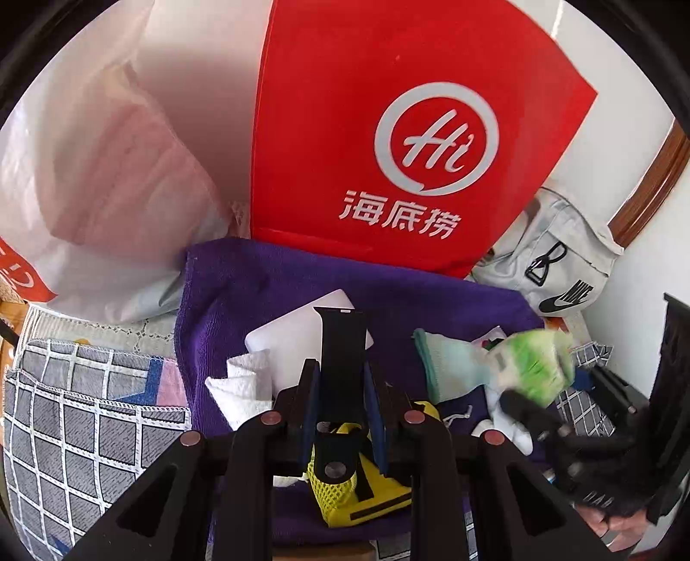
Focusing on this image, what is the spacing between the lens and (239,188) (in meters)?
0.23

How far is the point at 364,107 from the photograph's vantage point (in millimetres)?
119

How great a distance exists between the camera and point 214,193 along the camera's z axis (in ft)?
0.57

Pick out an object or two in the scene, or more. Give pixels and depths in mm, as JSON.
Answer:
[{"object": "upright bag", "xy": [388, 130], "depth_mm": 130}, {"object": "fuzzy purple terry cloth towel", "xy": [276, 281], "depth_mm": 205}]

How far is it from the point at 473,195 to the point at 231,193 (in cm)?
21.3

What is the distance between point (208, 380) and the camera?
0.446ft

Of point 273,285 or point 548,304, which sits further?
point 548,304

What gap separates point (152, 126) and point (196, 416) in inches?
6.65

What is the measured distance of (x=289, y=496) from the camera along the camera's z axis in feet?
0.44

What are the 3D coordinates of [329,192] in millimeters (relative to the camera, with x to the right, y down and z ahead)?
(-8, -74, 171)

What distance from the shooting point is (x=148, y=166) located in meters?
0.10

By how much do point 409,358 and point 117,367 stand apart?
247mm

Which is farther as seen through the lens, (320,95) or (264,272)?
(264,272)

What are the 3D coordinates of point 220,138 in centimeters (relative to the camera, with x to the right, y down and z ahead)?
(-11.8, -15.8, 20.5)

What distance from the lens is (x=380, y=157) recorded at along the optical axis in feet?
0.48

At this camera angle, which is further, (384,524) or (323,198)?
(323,198)

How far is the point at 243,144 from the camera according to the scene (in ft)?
0.70

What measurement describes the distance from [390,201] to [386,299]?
0.09 m
